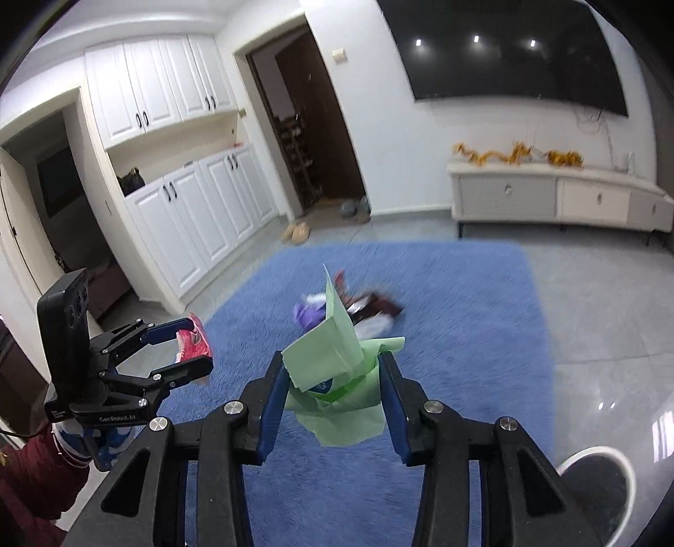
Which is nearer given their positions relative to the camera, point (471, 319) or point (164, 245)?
point (471, 319)

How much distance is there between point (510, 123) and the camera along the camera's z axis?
1.007 m

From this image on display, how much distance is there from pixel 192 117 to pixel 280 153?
1.033 meters

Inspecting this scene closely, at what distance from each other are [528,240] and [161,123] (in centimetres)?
261.9

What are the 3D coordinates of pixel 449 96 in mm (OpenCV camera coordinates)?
(660, -1119, 1036)

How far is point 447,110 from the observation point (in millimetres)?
1145

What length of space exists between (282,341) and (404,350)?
0.606 feet

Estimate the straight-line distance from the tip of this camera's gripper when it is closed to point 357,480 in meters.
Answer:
0.150

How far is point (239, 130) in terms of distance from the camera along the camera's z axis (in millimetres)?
2110

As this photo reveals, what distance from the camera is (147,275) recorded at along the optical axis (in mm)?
1515

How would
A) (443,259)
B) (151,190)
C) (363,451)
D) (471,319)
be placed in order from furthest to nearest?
(151,190)
(443,259)
(471,319)
(363,451)

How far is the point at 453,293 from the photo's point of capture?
351mm

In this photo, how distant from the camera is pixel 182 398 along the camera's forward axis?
337mm

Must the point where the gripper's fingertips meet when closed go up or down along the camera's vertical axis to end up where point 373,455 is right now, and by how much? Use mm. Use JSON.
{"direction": "down", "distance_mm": 117}

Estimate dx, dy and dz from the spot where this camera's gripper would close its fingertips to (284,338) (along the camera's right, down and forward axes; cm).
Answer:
(-7.5, 3.3, 26.2)

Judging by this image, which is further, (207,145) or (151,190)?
(207,145)

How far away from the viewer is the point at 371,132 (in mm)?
1439

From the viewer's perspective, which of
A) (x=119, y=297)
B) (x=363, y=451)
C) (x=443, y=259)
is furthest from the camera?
(x=119, y=297)

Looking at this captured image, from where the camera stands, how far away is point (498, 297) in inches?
12.32

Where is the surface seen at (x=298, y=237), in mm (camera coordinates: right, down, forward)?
(-273, -440, 2018)

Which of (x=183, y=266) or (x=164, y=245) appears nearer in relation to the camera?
(x=164, y=245)

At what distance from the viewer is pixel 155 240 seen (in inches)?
57.03

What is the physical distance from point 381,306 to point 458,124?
1.501m

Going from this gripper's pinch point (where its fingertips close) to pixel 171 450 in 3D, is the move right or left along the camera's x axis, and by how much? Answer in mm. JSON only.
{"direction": "left", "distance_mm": 51}

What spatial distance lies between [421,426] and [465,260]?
39.9 cm

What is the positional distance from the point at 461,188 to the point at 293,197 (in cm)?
186.0

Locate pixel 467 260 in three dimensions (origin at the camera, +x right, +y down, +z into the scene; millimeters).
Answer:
(233, -57, 402)
